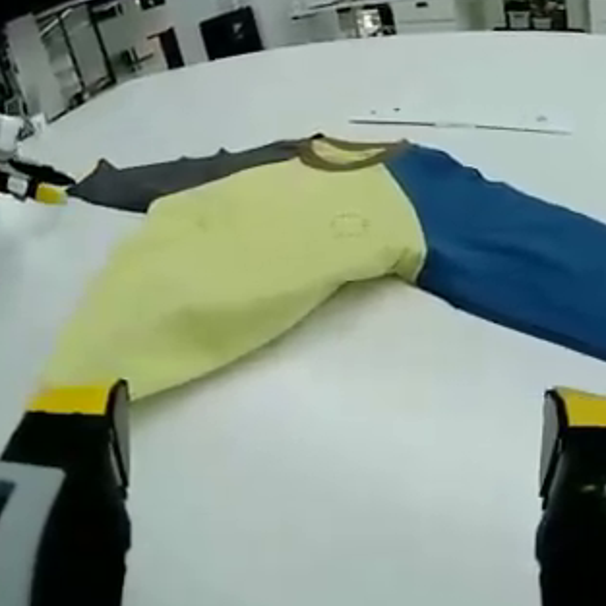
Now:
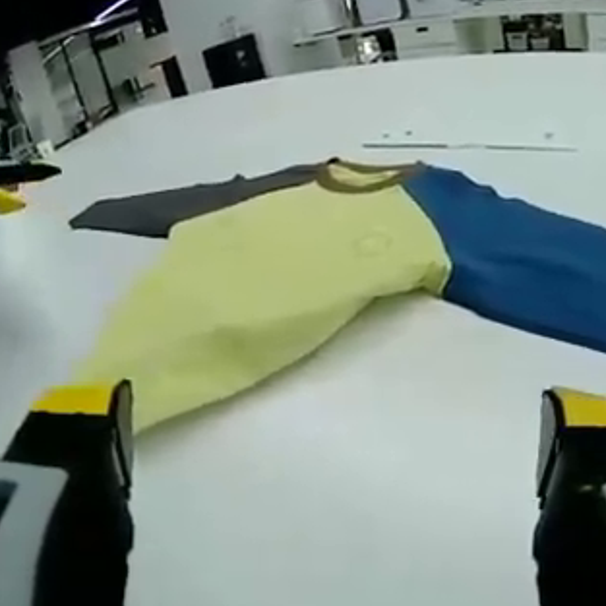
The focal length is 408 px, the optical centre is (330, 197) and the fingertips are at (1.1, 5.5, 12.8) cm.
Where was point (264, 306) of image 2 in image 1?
[234, 288]
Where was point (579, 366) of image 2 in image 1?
[558, 366]
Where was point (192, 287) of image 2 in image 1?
[169, 265]
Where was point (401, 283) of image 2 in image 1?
[374, 268]
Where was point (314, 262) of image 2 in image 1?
[289, 242]
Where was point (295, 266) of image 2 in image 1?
[270, 245]
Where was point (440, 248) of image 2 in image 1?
[417, 232]
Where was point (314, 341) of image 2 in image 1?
[284, 325]
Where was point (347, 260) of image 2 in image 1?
[323, 241]
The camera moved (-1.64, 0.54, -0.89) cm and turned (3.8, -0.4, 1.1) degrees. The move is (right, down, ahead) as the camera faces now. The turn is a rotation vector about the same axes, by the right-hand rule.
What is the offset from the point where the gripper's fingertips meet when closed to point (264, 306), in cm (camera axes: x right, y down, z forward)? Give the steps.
In image 1: (234, 288)
Lens distortion: small
Corrected for the turn = (234, 288) rotated by (-3.8, 0.4, -1.1) degrees = (237, 319)
Shift in x = 237 - 264 = -27 px
Pixels from centre = 237 - 330 = -93 px
Depth = (focal length * move right - pixels from centre * move ahead) / shift = (408 * (-1.64) - (-93) * (-0.89)) / (-27) = (-669.12 - 82.77) / (-27) = -751.89 / (-27) = 27.8 cm
Right of the camera ≈ -4.7 cm
Down from the camera ≈ 7.8 cm
From the fingertips = (right, down, depth) - fingertips = (-4.7, 7.8, 27.8) - (1.1, 5.5, 12.8) = (-5.8, 2.3, 15.0) cm
Between the fingers? no
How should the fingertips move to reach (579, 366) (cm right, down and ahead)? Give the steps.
In image 1: (558, 366)
Lens distortion: too large to triangulate
Depth ≈ 19.1 cm
Right of the camera ≈ 14.5 cm
Down from the camera ≈ 9.9 cm
From the fingertips = (right, down, depth) - fingertips = (14.5, 9.9, 19.1) - (1.1, 5.5, 12.8) = (13.4, 4.4, 6.3) cm
Between the fingers? no
